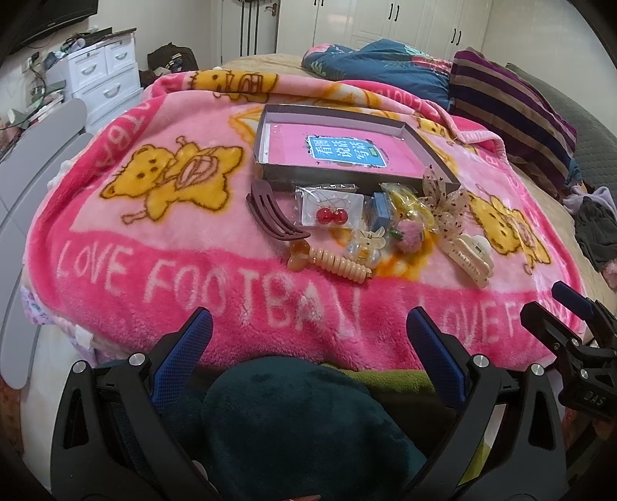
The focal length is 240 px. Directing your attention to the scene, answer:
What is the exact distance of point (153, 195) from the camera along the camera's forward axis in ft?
0.841

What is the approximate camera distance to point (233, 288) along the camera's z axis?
19.8 centimetres

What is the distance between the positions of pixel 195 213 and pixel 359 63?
2.476 feet

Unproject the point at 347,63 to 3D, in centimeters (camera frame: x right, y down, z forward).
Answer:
(13.7, -63.8, 64.3)

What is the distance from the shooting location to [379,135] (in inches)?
17.49

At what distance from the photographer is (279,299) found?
0.200m

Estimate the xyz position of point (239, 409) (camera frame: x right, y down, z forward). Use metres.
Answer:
(-0.044, 0.104, 0.120)

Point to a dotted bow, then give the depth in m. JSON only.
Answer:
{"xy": [444, 208], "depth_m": 0.277}

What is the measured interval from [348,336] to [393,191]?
17.5cm

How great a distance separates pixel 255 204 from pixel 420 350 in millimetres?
215

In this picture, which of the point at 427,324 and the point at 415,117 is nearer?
the point at 427,324

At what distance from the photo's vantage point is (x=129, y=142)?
0.993 feet

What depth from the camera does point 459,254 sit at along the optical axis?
245 mm

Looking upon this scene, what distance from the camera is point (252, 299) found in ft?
0.644

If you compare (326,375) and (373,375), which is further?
(373,375)

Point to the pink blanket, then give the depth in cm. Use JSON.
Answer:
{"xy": [154, 270], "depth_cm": 19.9}

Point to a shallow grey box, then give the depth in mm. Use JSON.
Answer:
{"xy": [432, 154], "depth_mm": 370}

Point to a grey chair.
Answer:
(39, 147)

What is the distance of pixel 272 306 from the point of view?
0.647ft

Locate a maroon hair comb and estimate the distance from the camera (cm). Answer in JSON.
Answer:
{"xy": [272, 216], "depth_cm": 24.2}

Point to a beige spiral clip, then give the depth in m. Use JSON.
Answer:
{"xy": [334, 264], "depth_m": 0.217}

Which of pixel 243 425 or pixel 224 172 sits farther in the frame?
pixel 224 172

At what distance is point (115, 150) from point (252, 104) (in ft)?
1.069
